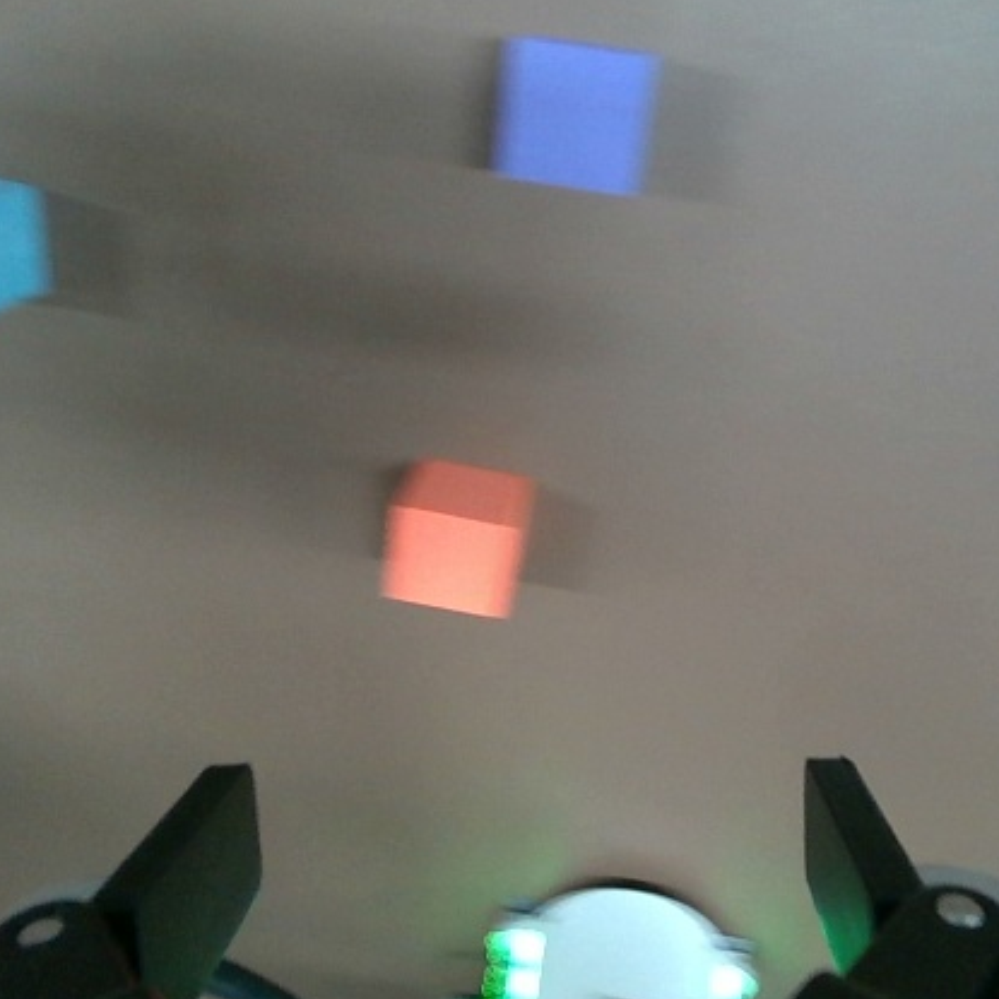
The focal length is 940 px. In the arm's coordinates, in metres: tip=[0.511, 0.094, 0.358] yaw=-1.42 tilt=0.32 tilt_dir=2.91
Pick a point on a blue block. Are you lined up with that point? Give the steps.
Blue block: at (578, 102)
Going straight down, the gripper lands at: (647, 274)
Error right in the picture ≈ -0.028 m
Error up in the picture ≈ 0.091 m
Picture right, in the arm's axes = (cos(yaw), sin(yaw)) = (cos(-1.42), sin(-1.42)) = (0.150, -0.989)
Picture up, in the arm's axes = (-sin(yaw), cos(yaw)) = (0.989, 0.150)
Move = error right × picture right + error up × picture up = -0.028 × (0.150, -0.989) + 0.091 × (0.989, 0.150) = (0.086, 0.041) m
Goal = tip + move = (0.511, 0.094) + (0.086, 0.041) = (0.597, 0.135) m
Distance to move = √(0.086² + 0.041²) = 0.095 m
Lined up (within 0.02 m)? 0.095 ≥ 0.02, so no
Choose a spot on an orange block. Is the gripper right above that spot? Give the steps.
Orange block: at (456, 535)
Going straight down, the gripper lands at: (647, 274)
Error right in the picture ≈ -0.100 m
Error up in the picture ≈ -0.131 m
Picture right, in the arm's axes = (cos(yaw), sin(yaw)) = (cos(-1.42), sin(-1.42)) = (0.150, -0.989)
Picture up, in the arm's axes = (-sin(yaw), cos(yaw)) = (0.989, 0.150)
Move = error right × picture right + error up × picture up = -0.100 × (0.150, -0.989) + (-0.131) × (0.989, 0.150) = (-0.145, 0.079) m
Goal = tip + move = (0.511, 0.094) + (-0.145, 0.079) = (0.366, 0.173) m
Distance to move = √((-0.145)² + 0.079²) = 0.165 m
Lined up (within 0.02 m)? 0.165 ≥ 0.02, so no
